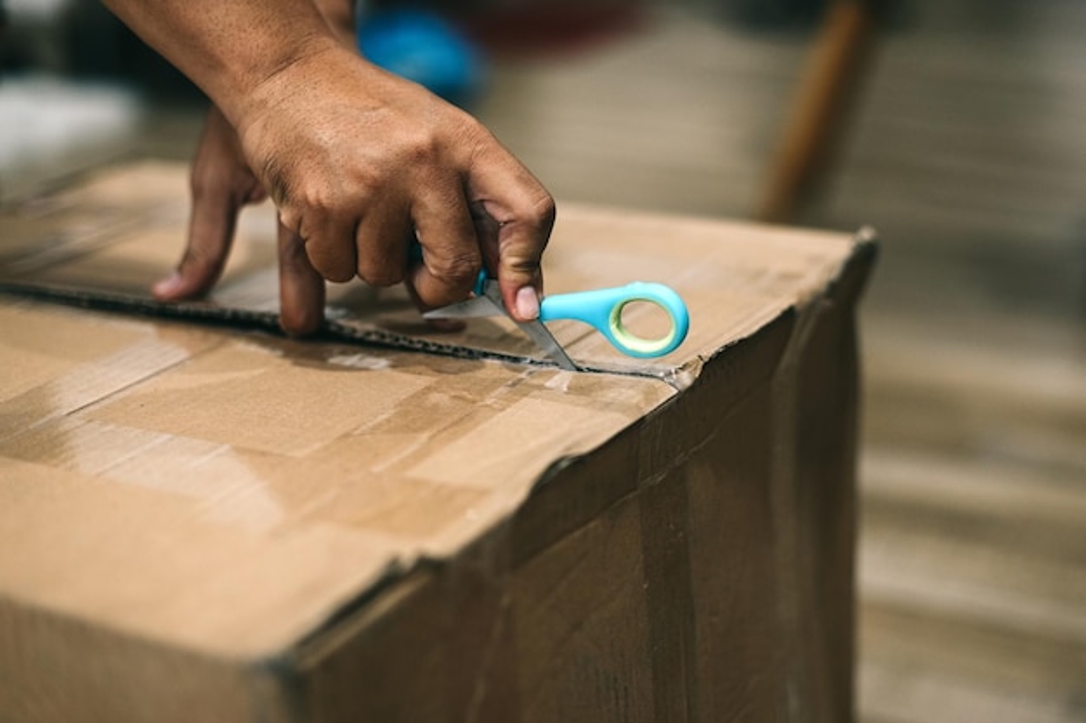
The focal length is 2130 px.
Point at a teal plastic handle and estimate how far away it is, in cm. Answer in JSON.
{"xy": [613, 316], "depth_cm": 89.0}
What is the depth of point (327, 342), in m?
0.95
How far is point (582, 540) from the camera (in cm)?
80.9
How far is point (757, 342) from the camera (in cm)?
93.5
